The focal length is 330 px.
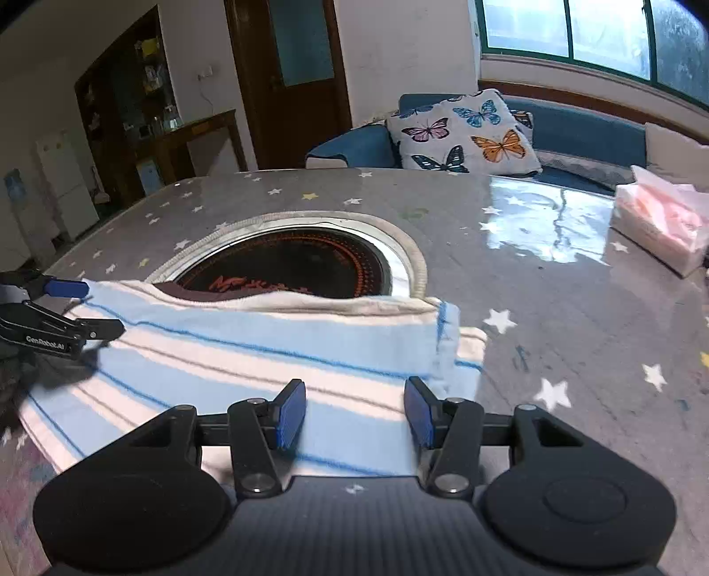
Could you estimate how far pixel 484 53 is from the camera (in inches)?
64.36

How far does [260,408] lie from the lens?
99mm

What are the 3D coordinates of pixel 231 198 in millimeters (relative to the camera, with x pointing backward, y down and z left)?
(-509, -185, 207)

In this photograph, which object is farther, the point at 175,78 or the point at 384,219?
the point at 175,78

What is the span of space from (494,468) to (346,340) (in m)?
0.116

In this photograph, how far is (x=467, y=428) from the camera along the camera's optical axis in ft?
0.259

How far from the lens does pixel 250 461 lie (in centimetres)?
6.4

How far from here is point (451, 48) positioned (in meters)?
1.346

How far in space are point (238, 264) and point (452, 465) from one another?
31.6 centimetres

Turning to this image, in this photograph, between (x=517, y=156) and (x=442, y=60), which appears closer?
(x=517, y=156)

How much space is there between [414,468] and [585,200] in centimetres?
43.3

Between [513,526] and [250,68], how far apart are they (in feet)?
8.808

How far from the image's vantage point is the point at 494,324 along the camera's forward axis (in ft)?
0.698

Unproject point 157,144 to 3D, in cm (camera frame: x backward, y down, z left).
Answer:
(-164.6, -104.4, 125.4)

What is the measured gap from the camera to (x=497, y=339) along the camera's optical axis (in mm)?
201

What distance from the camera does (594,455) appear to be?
54 mm

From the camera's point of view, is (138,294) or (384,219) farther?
(384,219)

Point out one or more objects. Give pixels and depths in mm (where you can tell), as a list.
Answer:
- pink tissue pack (660, 222)
- garment (266, 350): 208 mm
